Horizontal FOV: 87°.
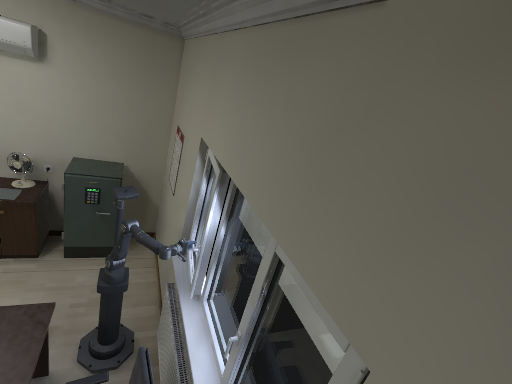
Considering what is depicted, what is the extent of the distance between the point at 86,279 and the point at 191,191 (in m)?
1.979

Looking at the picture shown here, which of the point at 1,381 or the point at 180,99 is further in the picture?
the point at 180,99

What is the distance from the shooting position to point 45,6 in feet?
8.622

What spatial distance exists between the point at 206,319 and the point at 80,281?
2.098 metres

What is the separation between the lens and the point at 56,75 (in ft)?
9.481

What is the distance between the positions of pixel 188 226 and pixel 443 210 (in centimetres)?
211.2

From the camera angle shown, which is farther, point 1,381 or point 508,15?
point 1,381

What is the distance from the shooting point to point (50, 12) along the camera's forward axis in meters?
2.659

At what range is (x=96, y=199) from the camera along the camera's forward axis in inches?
120.36

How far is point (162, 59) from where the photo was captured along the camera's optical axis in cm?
318.0

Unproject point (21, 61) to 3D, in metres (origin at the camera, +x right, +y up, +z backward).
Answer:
(-2.398, 1.335, -2.740)

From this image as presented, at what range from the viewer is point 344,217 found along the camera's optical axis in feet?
2.153

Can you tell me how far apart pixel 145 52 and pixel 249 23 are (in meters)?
2.309

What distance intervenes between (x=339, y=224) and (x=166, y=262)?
2673 mm

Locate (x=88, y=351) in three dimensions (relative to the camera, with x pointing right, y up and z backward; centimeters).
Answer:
(-147.9, -140.8, -236.5)

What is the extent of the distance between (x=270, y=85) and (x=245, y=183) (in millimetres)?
426

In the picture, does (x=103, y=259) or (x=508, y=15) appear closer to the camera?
(x=508, y=15)

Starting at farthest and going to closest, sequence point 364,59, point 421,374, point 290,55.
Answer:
1. point 290,55
2. point 364,59
3. point 421,374

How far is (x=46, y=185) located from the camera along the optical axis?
127.24 inches

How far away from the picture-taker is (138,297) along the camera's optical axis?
121.14 inches

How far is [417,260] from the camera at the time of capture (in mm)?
487

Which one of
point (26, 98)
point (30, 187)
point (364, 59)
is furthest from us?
point (30, 187)

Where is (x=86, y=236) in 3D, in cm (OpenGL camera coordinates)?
(-203.9, -53.5, -322.3)
